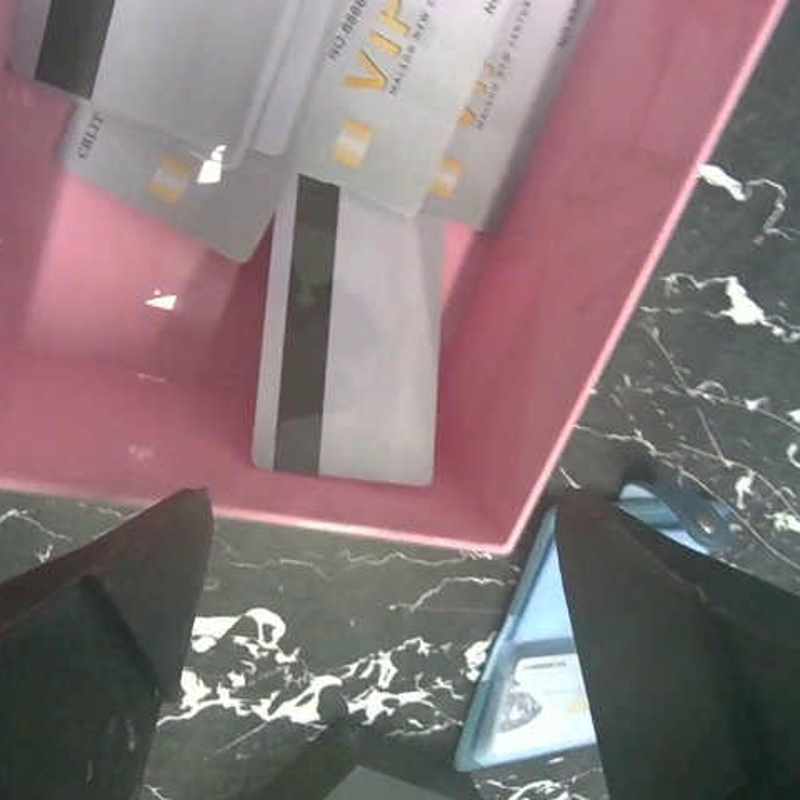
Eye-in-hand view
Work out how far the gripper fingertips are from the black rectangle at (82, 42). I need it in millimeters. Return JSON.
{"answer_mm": 117}
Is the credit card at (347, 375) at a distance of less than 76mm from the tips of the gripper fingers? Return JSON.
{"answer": true}
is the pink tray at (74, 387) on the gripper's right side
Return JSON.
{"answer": false}
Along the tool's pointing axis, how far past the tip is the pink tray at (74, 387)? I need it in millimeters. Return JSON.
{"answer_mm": 43}
